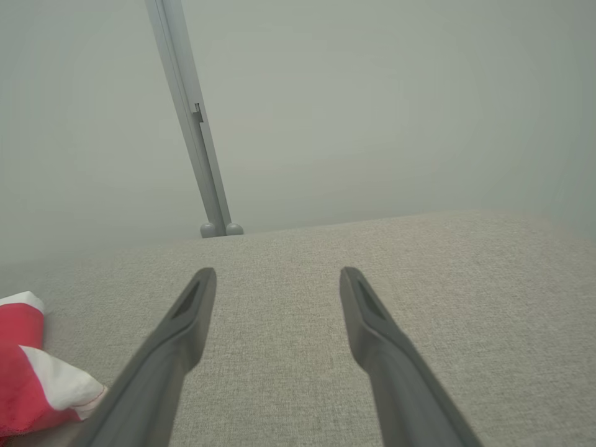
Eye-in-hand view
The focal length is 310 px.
Prompt: What distance separates the point at (560, 158) from the camera? [meters]
Response: 0.667m

Prompt: Please report the distance between the lens and the point at (379, 323). [meters]
Response: 0.083m

Prompt: Compute the norm of the vector from the point at (216, 177) to the point at (299, 293). [meters]
Response: 0.460m

Prompt: which one closer to camera, the point at (189, 90) or the point at (299, 293)?
Response: the point at (299, 293)

Prompt: distance camera the point at (299, 338)
[meters]
Response: 0.230m

Prompt: i need the depth for the point at (216, 177)
[meters]
Response: 0.668m

